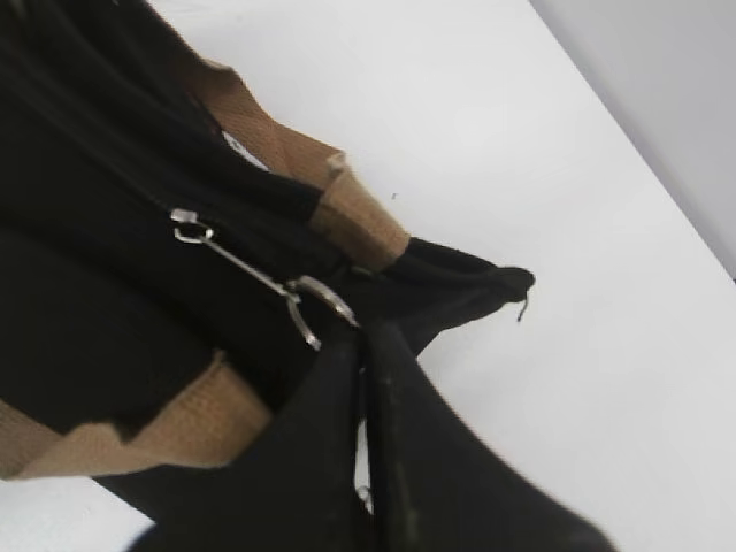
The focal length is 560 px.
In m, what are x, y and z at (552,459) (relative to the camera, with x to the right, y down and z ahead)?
(0.104, 0.117, 0.326)

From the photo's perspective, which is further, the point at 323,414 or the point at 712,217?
the point at 712,217

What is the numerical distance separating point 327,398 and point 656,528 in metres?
0.33

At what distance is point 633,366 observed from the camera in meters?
0.35

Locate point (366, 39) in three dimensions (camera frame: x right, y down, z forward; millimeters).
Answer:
(-3, -141, 369)

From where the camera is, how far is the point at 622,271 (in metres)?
0.36

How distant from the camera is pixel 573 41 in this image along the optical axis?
0.39 metres

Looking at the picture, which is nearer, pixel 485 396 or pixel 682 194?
pixel 485 396

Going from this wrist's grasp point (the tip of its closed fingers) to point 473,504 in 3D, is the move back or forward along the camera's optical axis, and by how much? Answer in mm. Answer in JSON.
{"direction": "back", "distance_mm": 58}

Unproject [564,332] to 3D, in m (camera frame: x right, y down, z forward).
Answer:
(0.117, 0.047, 0.343)

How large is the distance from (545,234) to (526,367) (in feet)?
0.28

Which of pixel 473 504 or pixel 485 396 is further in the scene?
pixel 485 396

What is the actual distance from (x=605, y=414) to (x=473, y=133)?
0.619 ft

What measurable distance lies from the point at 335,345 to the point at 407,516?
4.9 centimetres

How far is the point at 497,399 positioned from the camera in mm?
327

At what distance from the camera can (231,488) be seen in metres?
0.07

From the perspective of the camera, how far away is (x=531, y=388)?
332 millimetres

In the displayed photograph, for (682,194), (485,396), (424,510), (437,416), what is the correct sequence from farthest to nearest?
(682,194) > (485,396) > (437,416) > (424,510)

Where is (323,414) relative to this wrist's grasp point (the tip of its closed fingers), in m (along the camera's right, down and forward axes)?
(-0.006, -0.002, -0.037)

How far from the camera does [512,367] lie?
333mm

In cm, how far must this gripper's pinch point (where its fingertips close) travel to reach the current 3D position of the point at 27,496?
24.2

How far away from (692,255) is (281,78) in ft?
0.94

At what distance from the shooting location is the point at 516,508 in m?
0.06

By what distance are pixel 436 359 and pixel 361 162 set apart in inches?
4.95

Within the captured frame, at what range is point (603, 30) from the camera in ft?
1.25

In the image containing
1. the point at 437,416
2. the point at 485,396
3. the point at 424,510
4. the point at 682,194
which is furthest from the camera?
the point at 682,194

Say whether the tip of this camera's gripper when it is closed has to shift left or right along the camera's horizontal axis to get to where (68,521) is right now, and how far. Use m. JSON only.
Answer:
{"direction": "left", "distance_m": 0.145}
